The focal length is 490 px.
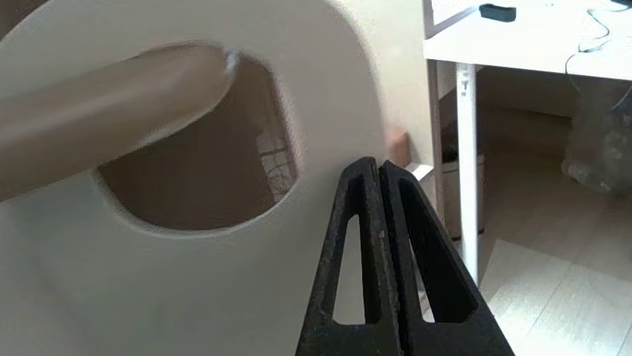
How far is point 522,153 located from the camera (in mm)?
1938

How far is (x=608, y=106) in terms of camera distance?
1512 mm

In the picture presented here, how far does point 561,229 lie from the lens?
60.59 inches

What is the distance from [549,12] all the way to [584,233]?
778mm

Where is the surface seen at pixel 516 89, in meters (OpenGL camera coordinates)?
(0.902, 0.396, -2.210)

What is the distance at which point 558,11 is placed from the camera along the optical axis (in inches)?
40.97

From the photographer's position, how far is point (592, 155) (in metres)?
1.62

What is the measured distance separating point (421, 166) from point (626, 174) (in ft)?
2.79

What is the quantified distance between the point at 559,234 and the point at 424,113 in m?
0.73

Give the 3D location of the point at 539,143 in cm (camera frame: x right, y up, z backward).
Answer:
(90.4, 13.8, -197.8)

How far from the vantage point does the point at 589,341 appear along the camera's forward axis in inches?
46.62

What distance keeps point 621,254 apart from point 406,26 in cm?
95.8

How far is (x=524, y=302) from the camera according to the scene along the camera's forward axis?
1.32 m

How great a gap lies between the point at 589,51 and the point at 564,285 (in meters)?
0.76

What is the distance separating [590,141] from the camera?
160.4 centimetres

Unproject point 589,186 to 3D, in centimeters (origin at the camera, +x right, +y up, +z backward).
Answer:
(95.2, -3.1, -168.6)

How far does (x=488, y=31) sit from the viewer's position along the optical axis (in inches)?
39.90
